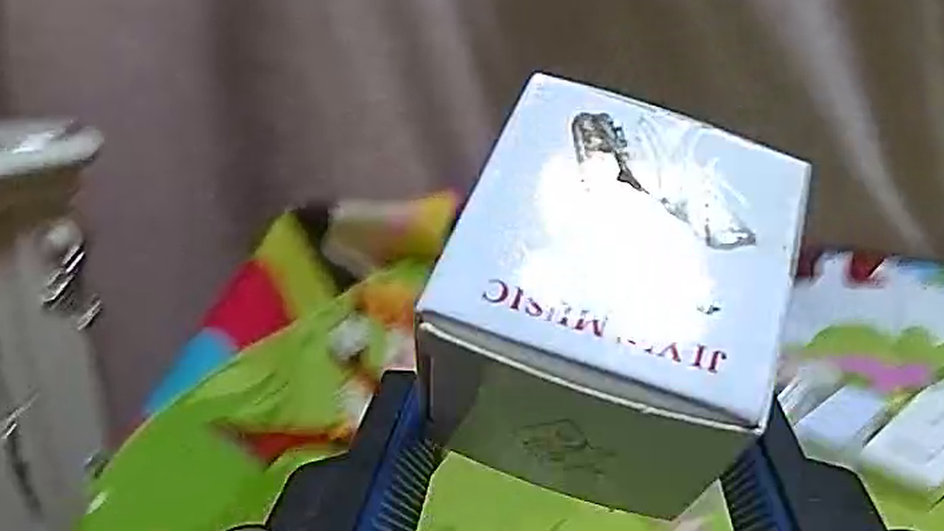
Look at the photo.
How much jaw opening does the slim white box at pixel (610, 286) require? I need it in cm.
My estimate is 4.0 centimeters.
